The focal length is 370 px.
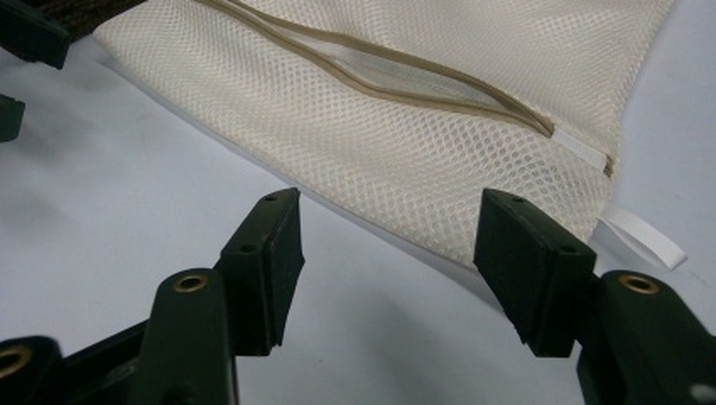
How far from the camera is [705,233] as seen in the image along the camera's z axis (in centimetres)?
14.9

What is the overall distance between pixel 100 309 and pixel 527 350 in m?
0.16

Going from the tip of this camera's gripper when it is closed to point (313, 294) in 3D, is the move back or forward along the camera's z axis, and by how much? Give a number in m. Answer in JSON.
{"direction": "forward", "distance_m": 0.025}

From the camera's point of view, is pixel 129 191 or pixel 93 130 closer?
pixel 129 191

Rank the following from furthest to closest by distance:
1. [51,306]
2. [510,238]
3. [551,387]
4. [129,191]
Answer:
[129,191], [51,306], [551,387], [510,238]

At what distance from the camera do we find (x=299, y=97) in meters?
0.19

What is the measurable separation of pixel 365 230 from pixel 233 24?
15.3 centimetres

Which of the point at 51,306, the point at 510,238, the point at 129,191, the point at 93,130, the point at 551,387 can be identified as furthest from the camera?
the point at 93,130

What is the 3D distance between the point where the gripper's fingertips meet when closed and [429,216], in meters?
0.04

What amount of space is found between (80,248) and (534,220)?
0.17m

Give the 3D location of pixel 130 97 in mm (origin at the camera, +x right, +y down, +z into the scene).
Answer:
(-129, -60, 208)

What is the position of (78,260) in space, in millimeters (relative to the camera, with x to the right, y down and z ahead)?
(-115, 24, 150)

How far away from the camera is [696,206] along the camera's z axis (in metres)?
0.16

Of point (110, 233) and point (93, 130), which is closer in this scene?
point (110, 233)

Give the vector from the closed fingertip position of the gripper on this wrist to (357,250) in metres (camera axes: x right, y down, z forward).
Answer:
(-0.009, 0.013, 0.035)

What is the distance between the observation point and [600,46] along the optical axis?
0.21 meters

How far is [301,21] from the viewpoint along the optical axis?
221mm

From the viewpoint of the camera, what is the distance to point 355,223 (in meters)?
0.15

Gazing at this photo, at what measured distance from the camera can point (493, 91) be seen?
164mm

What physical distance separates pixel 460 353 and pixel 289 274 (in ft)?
0.24

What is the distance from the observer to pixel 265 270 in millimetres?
70

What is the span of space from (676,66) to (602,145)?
10.3 centimetres

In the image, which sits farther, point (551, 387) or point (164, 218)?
point (164, 218)

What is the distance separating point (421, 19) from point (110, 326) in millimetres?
215

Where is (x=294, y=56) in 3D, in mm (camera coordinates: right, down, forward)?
(-34, -79, 198)

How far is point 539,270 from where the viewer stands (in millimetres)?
72

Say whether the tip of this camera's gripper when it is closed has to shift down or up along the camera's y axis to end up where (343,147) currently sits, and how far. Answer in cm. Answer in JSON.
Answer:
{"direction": "up", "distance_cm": 3.2}
